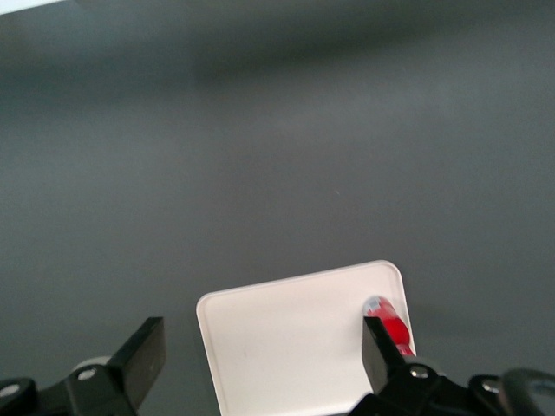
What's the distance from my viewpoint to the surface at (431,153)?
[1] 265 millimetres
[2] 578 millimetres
2

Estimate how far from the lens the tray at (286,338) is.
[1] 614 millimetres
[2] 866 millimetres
1

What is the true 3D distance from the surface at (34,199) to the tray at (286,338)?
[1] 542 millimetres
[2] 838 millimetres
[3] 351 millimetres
1

